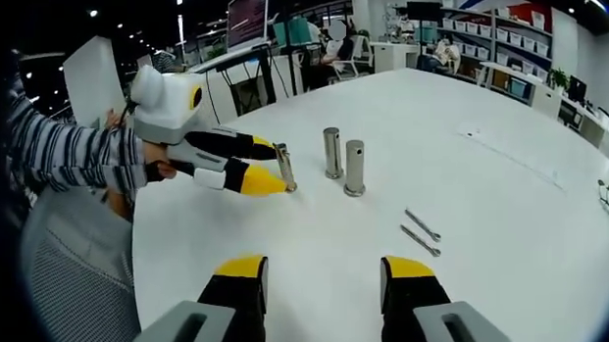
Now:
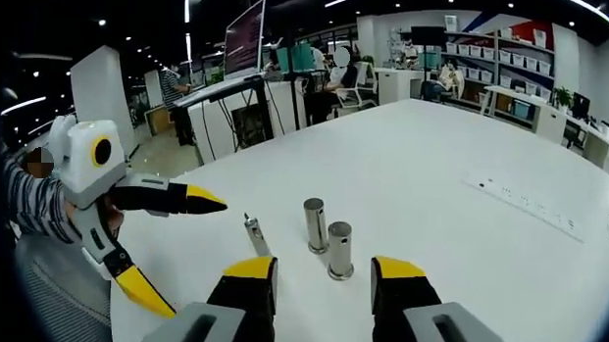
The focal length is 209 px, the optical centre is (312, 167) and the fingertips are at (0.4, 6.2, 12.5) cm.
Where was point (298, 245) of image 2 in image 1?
[316, 174]
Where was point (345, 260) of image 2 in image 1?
[359, 176]
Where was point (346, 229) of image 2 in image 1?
[360, 145]
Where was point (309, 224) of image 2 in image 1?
[327, 155]
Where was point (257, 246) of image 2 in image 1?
[283, 169]
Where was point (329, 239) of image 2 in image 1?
[344, 162]
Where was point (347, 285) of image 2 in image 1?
[361, 201]
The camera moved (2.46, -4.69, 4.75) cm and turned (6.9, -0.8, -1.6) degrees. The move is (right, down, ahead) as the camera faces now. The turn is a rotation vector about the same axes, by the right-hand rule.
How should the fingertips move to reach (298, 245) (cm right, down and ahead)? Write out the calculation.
Same point in image 1: (316, 174)
Lens distortion: too large to triangulate
Estimated depth ≈ 23.1 cm
Right of the camera ≈ -1.6 cm
Down from the camera ≈ 9.1 cm
Offset = (right, down, depth) - fingertips = (-1.6, 9.1, 23.1) - (0.4, 6.2, 12.5) = (-2.0, 2.9, 10.6) cm
Between the fingers? no
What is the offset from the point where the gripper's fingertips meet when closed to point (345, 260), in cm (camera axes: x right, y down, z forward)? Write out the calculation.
Same point in image 1: (359, 176)
Lens distortion: too large to triangulate
Estimated depth ≈ 17.2 cm
Right of the camera ≈ 3.0 cm
Down from the camera ≈ 8.3 cm
Offset = (right, down, depth) - fingertips = (3.0, 8.3, 17.2) - (0.4, 6.2, 12.5) = (2.6, 2.1, 4.7) cm
Between the fingers? no
